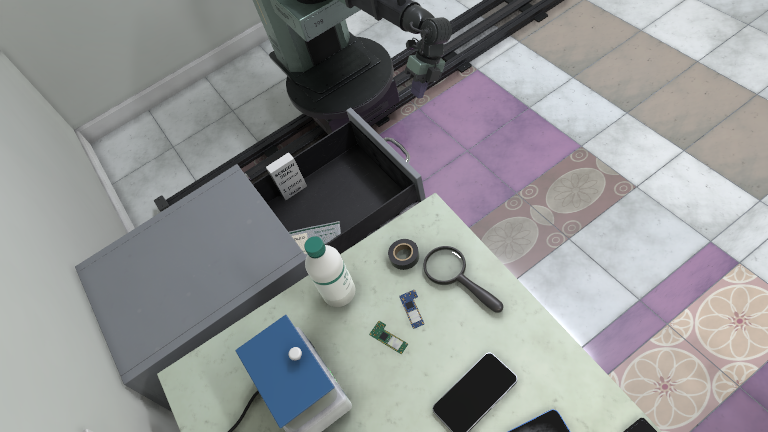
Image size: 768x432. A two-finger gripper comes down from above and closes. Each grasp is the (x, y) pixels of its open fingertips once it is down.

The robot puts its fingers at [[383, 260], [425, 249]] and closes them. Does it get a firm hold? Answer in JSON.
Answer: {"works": true}

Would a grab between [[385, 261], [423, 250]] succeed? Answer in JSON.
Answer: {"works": true}

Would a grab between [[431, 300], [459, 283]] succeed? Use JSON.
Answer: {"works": false, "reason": "finger_hits_object"}

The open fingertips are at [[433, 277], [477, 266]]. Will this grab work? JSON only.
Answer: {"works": false, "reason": "finger_hits_object"}

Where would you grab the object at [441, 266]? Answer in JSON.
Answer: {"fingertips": [[459, 291], [472, 268]]}

